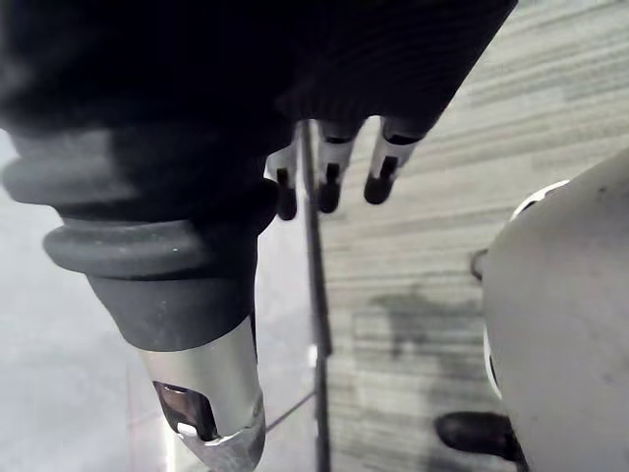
Order the point at (84, 345) and the point at (165, 444) by distance to the camera: which is closest? -> point at (84, 345)
closest to cam between the point at (52, 136) and the point at (217, 396)? -> point at (52, 136)
Does the point at (562, 114) or the point at (237, 306) sit farther from the camera? -> point at (562, 114)
Next, the distance between the point at (237, 306) and the point at (526, 43). Report lengths in inches. Leave out the unit. -> 28.2
I'm wondering how far the point at (52, 136) is from the point at (165, 444). Report lengths in inches. Leave out the unit. -> 14.8
How far away from the viewer does the point at (526, 43) sit in inches? Leave out the unit. -> 20.6
